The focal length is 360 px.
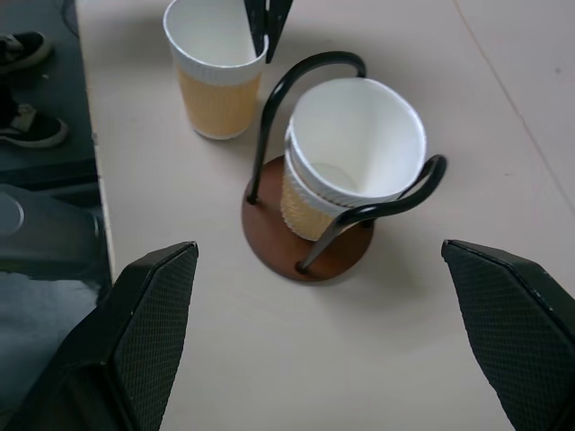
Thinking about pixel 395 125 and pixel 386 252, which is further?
pixel 386 252

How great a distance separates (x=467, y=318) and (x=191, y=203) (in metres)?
0.226

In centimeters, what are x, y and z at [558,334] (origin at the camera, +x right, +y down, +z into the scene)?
(4.8, 2.1, 6.2)

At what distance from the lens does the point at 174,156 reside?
0.290 m

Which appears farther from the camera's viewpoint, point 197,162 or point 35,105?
point 35,105

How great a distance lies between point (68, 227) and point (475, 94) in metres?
0.467

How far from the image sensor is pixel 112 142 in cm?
28.6

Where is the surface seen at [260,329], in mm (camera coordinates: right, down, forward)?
(-17, 82, 254)

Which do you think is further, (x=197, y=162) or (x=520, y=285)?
(x=197, y=162)

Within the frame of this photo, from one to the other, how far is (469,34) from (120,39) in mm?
368

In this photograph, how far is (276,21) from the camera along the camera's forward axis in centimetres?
22.5

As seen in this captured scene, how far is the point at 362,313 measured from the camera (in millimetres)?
267

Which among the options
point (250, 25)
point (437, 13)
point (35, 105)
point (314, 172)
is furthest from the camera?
point (35, 105)

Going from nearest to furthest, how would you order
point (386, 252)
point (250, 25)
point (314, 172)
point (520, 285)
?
point (520, 285) → point (314, 172) → point (250, 25) → point (386, 252)

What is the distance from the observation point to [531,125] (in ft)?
1.185

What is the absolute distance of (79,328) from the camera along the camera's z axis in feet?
0.206

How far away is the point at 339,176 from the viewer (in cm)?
26.6

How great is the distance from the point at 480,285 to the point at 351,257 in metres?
0.192

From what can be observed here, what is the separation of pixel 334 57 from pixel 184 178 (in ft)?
0.504

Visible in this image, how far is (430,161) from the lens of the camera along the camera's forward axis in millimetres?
186

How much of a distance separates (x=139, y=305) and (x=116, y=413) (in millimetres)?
18

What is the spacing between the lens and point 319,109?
8.29 inches

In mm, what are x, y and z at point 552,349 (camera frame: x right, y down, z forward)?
(47, 24, 62)
